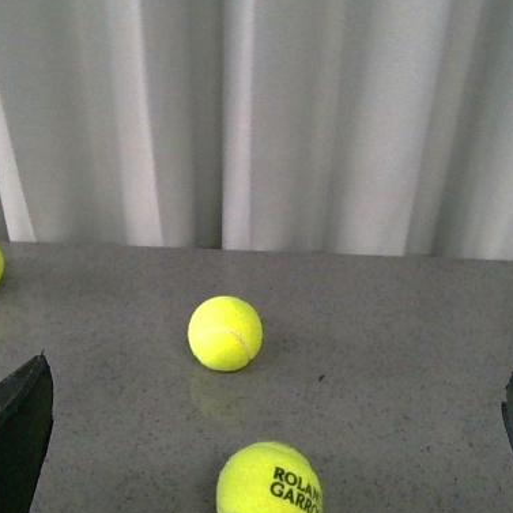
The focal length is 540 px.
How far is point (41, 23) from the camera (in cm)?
58.7
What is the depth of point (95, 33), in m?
0.594
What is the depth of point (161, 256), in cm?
69.6
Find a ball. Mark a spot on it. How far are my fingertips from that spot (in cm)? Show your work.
Where the fingertips would meet: pixel (267, 374), depth ≈ 10.0 cm
Ball: pixel (268, 491), depth ≈ 32.2 cm
Forward = object depth - fingertip depth = 32.2 - 10.0 = 22.2 cm
Right of the fingertips ≈ 1.8 cm
Down from the fingertips ≈ 12.0 cm
Distance = √(forward² + right² + down²) = √(22.2² + 1.8² + 12.0²) = 25.3 cm
